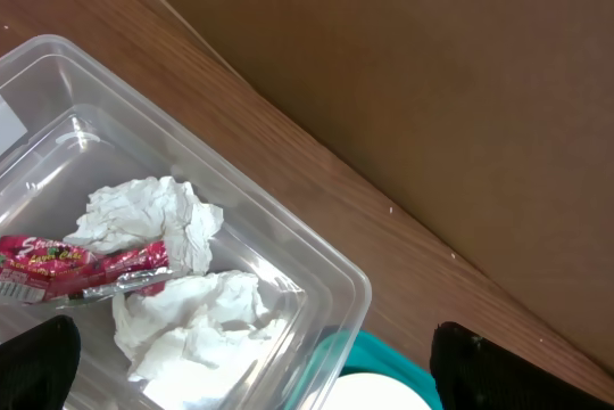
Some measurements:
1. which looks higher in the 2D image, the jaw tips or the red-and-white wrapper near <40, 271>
the red-and-white wrapper near <40, 271>
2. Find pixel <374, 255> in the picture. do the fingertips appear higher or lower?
lower
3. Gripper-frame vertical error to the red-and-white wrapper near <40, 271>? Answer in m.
0.10 m down
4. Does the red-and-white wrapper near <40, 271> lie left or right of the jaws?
left
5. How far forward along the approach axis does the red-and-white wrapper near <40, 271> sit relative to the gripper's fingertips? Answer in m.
0.16 m
